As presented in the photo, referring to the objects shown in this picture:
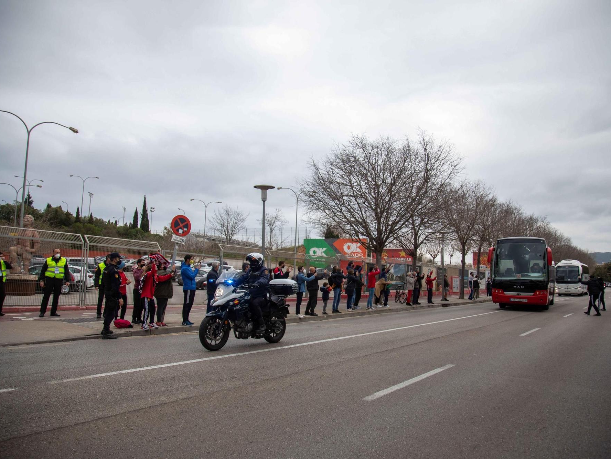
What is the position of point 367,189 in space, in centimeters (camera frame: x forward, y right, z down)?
(2792, 391, -252)

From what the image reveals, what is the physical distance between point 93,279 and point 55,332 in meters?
5.18

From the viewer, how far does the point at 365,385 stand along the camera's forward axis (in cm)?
591

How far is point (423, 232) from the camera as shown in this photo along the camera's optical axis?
102 ft

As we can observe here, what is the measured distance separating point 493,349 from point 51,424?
8.07 metres

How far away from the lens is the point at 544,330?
13.4m

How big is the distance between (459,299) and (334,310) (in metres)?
20.6

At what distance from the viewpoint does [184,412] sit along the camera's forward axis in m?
4.67

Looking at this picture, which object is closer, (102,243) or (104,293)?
(104,293)

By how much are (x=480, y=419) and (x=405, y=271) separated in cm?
2934

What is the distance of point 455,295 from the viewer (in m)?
41.9

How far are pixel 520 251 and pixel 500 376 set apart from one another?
1761 centimetres

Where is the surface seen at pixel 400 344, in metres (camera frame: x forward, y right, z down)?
(9.55, 2.05, 2.46)

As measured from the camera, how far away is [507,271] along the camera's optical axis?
22377 mm

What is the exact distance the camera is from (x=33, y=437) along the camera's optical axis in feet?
12.8

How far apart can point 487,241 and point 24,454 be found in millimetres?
43963

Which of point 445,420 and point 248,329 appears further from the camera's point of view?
point 248,329

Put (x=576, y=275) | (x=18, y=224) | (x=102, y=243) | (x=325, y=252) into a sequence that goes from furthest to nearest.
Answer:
(x=325, y=252) > (x=576, y=275) > (x=18, y=224) > (x=102, y=243)

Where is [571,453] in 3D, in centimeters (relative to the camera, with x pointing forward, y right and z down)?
(391, 236, 198)

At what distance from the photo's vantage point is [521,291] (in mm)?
21678

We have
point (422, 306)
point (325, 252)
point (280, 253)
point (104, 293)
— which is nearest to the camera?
point (104, 293)

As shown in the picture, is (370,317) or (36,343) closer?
(36,343)

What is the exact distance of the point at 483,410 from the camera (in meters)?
5.01
